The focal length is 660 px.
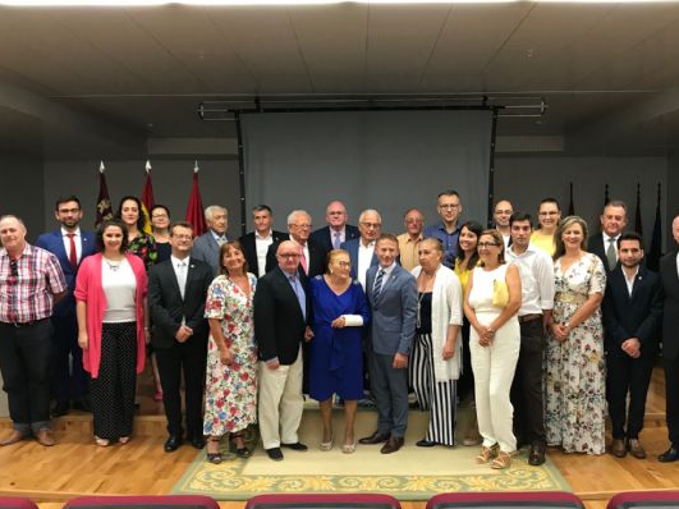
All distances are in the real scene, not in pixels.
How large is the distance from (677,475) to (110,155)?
900cm

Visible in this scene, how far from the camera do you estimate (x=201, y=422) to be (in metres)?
4.32

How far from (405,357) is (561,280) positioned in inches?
41.4

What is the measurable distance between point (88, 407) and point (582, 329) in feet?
11.4

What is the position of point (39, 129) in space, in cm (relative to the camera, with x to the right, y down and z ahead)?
(-350, -145, 776)

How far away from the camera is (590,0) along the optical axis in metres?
4.00

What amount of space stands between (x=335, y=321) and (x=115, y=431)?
170 cm

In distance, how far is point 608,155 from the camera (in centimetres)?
1057

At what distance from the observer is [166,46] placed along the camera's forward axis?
503 cm

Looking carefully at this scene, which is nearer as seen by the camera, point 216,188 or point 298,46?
point 298,46

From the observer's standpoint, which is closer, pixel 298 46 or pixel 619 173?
pixel 298 46

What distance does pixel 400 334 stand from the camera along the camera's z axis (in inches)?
158

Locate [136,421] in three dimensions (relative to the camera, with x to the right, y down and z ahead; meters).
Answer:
(-1.40, 1.15, 4.54)

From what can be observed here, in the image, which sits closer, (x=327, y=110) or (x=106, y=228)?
(x=106, y=228)

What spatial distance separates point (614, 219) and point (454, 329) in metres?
1.28

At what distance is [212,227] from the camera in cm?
468

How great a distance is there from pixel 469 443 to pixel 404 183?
3.45 m

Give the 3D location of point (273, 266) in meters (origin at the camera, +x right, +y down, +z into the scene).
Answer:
(-0.46, 0.08, 4.55)

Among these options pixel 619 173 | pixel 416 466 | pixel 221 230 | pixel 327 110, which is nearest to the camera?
pixel 416 466

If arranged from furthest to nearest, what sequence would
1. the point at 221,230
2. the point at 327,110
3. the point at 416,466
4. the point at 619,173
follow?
the point at 619,173, the point at 327,110, the point at 221,230, the point at 416,466

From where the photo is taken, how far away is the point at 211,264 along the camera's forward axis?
469cm

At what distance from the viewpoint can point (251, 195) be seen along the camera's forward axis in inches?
278

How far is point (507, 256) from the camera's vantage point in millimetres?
4006
